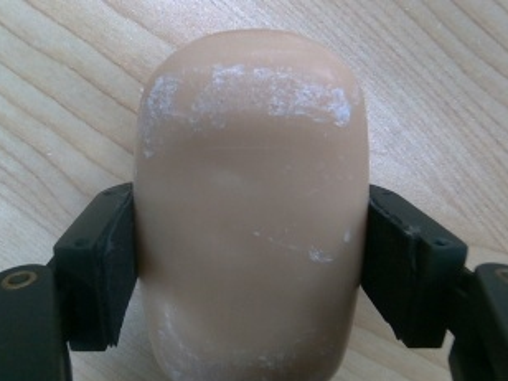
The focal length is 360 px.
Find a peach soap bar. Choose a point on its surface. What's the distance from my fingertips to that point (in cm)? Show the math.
Where the fingertips would meet: pixel (252, 218), depth: about 11.2 cm
Peach soap bar: pixel (251, 149), depth: about 7.2 cm
Forward = object depth - fingertip depth = 7.2 - 11.2 = -4.0 cm
Right of the fingertips: about -0.3 cm
Down from the fingertips: about -1.6 cm
Distance = sqrt(forward^2 + right^2 + down^2) = sqrt((-4.0)^2 + (-0.3)^2 + (-1.6)^2) = 4.3 cm
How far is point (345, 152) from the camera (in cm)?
7.5
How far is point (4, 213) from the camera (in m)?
0.12
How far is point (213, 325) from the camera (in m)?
0.08
